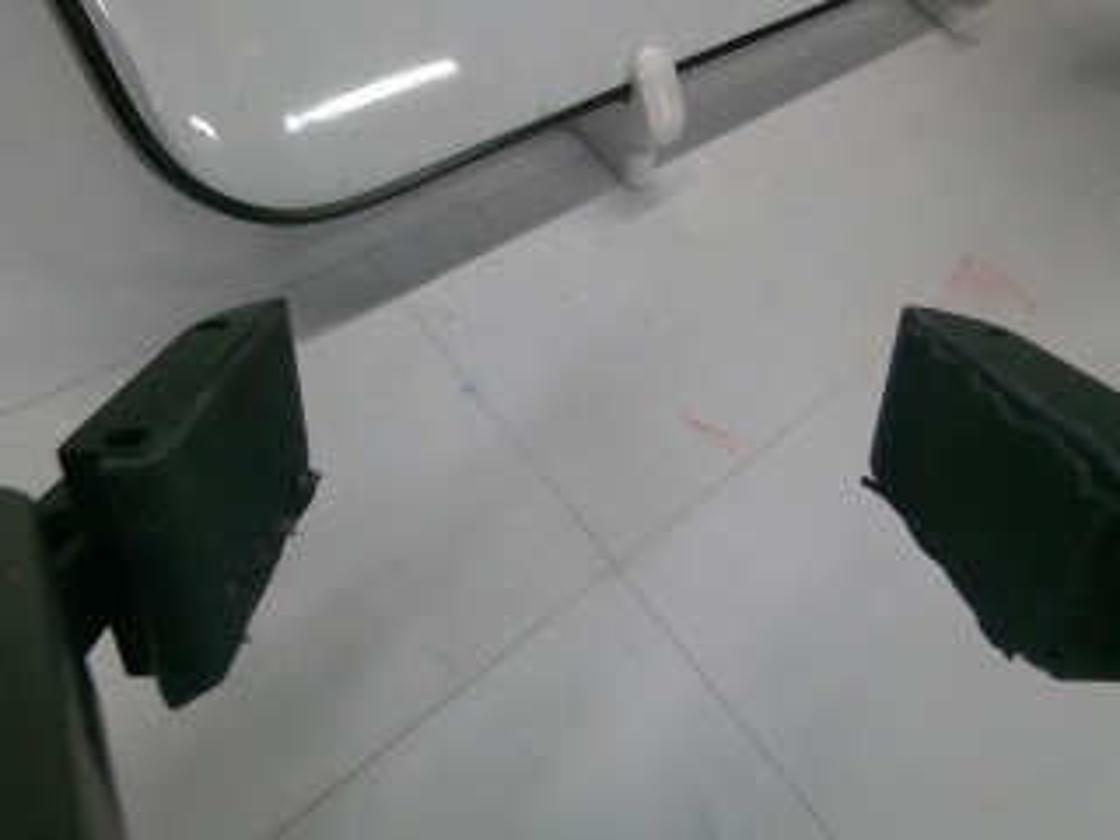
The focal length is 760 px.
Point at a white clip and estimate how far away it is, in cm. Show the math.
Location: (624, 131)
Opposite edges: (606, 159), (678, 78)
Size in the image = sqrt((678 - 606)**2 + (159 - 78)**2) = 108 px
Actual size ~ 2.8 cm
Depth = focal length * actual size / size in the image = 760 * 2.8 / 108 = 19.7 cm
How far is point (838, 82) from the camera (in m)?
0.253
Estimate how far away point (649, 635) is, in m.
0.153
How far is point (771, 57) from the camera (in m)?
0.251
